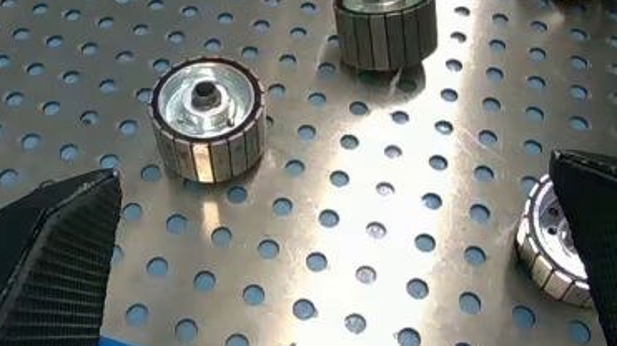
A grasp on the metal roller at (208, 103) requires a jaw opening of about 36 millimetres.
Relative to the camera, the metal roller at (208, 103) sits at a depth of 210 millimetres.
